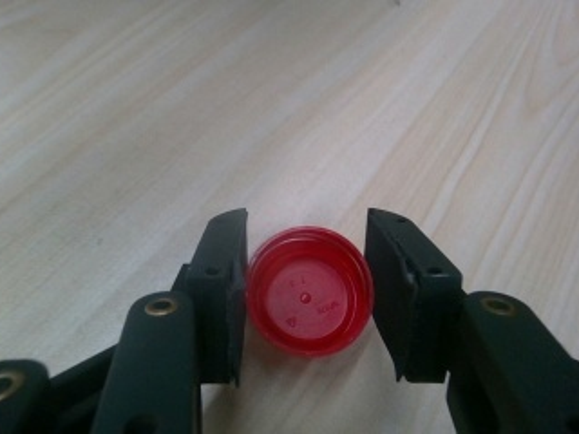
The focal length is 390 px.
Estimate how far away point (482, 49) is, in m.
0.182
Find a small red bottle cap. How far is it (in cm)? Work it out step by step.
Pixel: (310, 286)
Endpoints: (310, 226), (310, 355)
Size in the image = 355 - 226 = 129 px
Physical size: about 2.9 cm
Depth = focal length * physical size / size in the image = 390 * 2.9 / 129 = 8.8 cm
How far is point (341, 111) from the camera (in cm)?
15.5
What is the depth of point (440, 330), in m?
0.074
